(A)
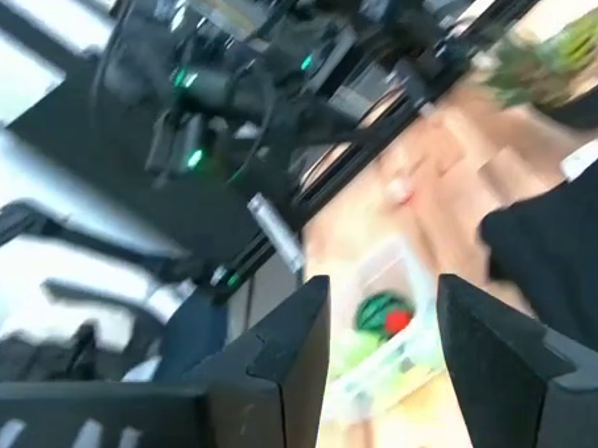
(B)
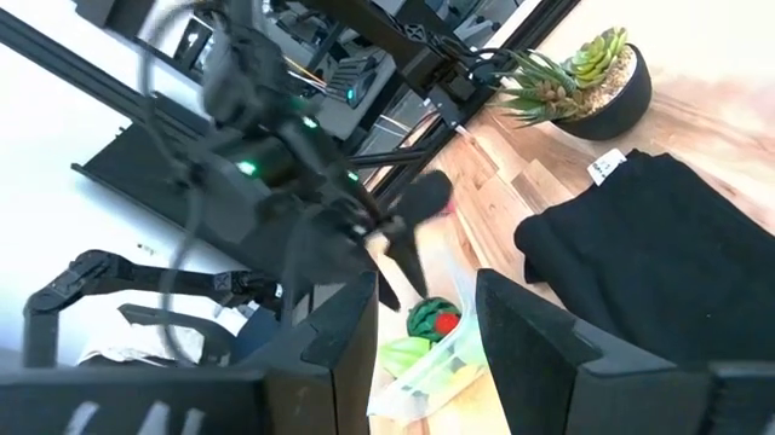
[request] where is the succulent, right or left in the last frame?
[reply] Right
